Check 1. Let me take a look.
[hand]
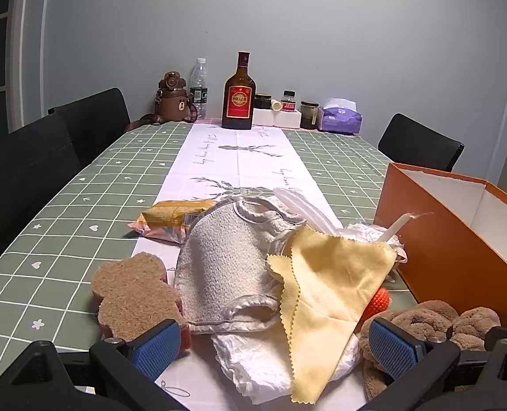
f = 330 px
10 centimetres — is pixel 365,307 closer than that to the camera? No.
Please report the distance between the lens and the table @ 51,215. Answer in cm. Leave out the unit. 45.9
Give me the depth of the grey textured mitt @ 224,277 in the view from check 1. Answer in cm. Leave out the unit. 27.1
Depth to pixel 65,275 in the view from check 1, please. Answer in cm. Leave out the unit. 33.6
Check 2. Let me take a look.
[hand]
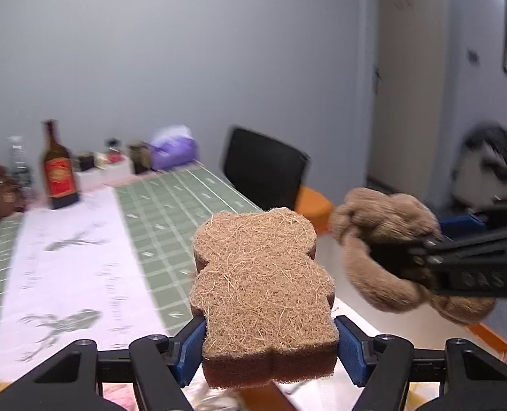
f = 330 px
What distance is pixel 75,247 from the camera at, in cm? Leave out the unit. 63.5
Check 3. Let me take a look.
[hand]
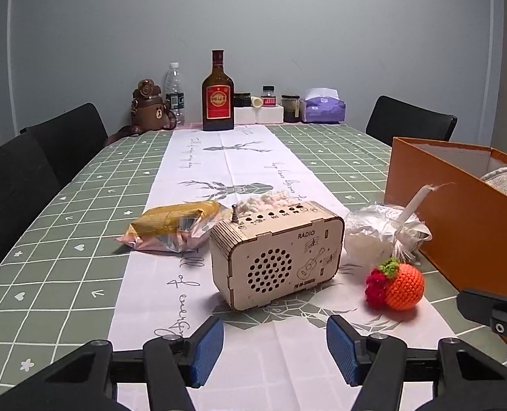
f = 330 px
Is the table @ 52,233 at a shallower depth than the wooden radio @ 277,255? No.
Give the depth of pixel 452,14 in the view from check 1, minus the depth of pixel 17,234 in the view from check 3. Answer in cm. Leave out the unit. 62.2
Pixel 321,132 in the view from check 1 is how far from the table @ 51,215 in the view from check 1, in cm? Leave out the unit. 93.5
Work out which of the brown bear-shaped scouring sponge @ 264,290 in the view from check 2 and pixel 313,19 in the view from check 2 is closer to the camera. brown bear-shaped scouring sponge @ 264,290 in the view from check 2
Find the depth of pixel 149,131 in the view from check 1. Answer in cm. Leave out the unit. 96.9
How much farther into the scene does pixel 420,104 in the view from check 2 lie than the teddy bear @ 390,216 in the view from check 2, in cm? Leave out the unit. 197.8
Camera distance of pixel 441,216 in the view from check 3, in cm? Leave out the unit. 32.1
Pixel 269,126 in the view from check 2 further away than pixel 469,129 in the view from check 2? No.
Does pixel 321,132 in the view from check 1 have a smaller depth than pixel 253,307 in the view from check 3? No.
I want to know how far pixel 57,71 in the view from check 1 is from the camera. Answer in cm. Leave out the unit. 105.6
